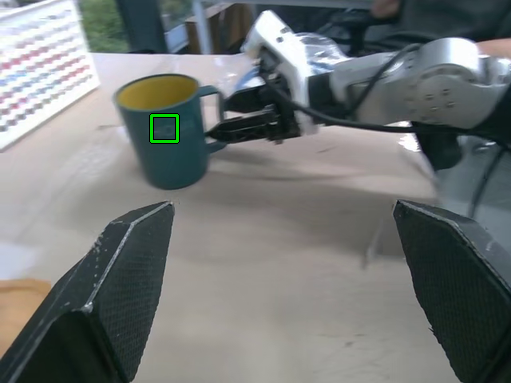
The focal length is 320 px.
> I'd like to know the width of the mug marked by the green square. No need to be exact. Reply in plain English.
3 inches, roughly.
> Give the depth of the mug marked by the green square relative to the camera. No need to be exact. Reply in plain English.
Around 11 inches.
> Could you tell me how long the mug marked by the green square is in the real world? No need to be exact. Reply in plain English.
around 5 inches
